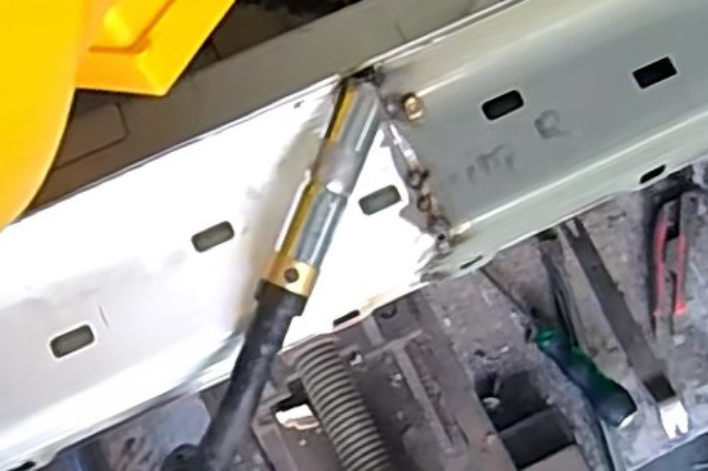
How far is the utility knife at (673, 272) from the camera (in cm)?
87.7
